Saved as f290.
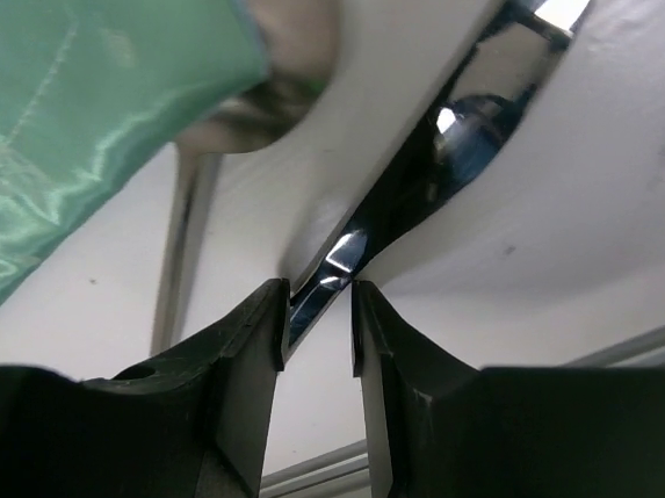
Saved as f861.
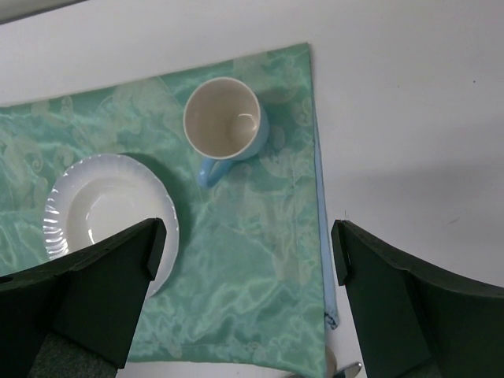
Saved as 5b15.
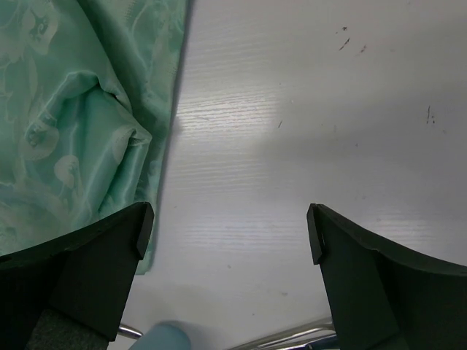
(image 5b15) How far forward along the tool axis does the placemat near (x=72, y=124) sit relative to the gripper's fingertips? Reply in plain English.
0.137 m ahead.
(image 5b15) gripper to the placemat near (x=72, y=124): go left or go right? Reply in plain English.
Should be left.
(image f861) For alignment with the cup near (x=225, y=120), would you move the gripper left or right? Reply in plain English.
For the cup near (x=225, y=120), it's left.
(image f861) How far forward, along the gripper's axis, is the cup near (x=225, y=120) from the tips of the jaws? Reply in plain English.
I'd say 0.238 m.
